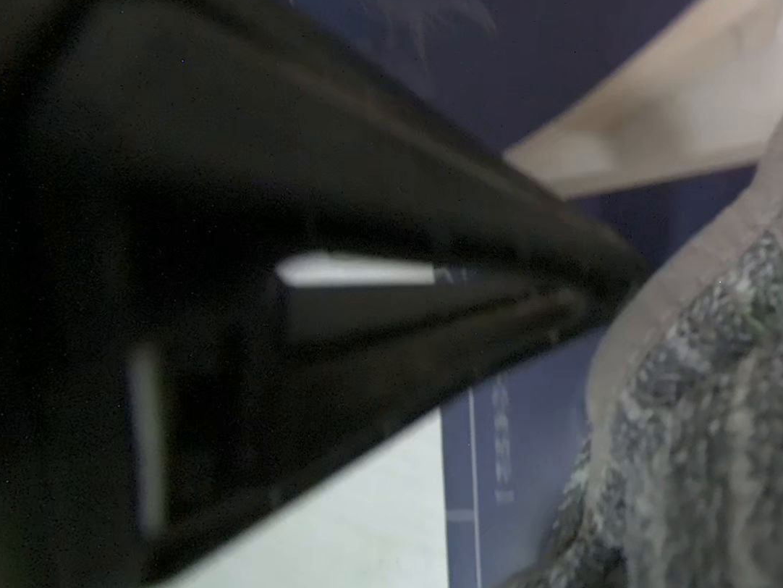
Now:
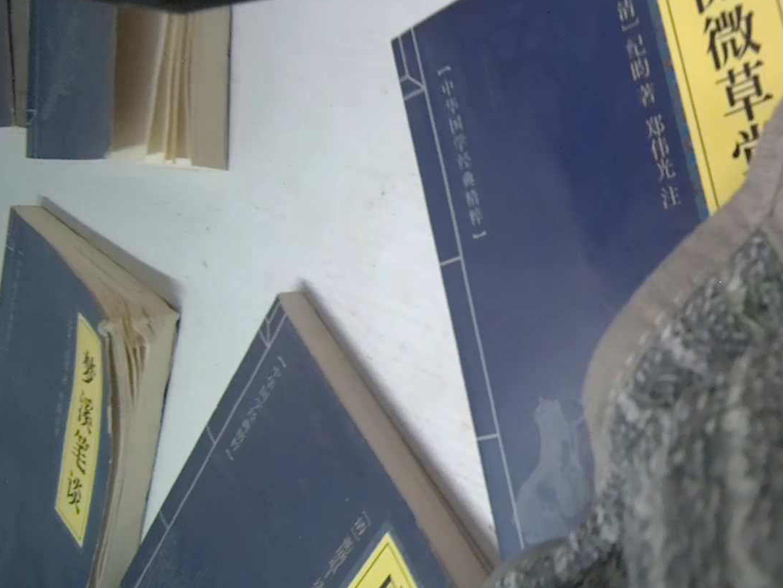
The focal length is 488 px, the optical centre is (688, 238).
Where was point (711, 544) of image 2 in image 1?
on the gripper
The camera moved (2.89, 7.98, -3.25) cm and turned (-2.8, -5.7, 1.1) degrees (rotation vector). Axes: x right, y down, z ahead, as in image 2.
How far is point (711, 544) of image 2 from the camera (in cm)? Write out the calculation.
Same point in image 1: it moves with the camera, so can't triangulate
Depth: about 6.1 cm
